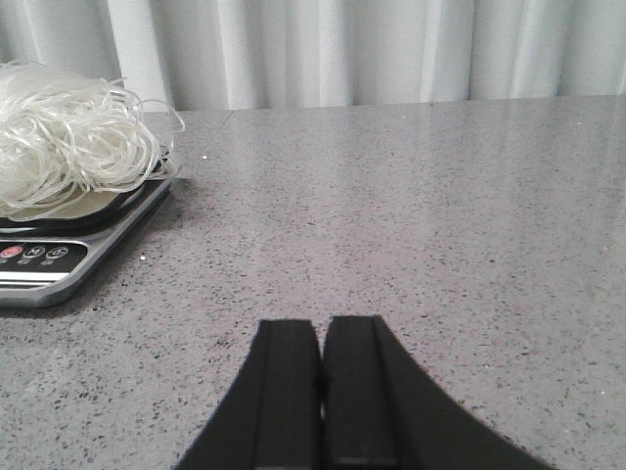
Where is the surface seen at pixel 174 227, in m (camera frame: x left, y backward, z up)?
(0.102, -0.363, -0.003)

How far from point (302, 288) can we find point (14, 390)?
15.0 cm

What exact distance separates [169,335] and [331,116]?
445mm

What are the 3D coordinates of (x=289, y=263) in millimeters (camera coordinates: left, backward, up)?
(13, -309, -26)

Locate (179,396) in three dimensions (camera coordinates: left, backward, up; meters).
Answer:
(0.058, -0.215, -0.076)

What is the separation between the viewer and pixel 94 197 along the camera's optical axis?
1.079ft

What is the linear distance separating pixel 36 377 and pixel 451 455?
22.6 centimetres

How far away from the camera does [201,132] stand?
1.939 feet

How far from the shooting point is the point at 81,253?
290 mm

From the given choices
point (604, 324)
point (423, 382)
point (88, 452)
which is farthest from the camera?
point (604, 324)

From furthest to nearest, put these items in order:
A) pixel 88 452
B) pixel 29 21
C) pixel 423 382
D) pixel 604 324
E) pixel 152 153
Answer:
pixel 29 21
pixel 152 153
pixel 604 324
pixel 88 452
pixel 423 382

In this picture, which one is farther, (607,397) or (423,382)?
(607,397)

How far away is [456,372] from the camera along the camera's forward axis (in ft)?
0.72

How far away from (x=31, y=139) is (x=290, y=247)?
0.18 metres

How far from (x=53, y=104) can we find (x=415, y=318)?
0.27m

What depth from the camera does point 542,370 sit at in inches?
8.64

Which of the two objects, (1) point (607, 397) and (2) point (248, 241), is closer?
(1) point (607, 397)

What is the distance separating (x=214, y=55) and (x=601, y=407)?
2.078 feet

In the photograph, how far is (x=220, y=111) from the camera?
68.4 cm

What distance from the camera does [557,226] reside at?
13.33 inches

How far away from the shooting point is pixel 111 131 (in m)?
0.33

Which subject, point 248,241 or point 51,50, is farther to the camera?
point 51,50

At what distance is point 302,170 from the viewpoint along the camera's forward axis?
459mm
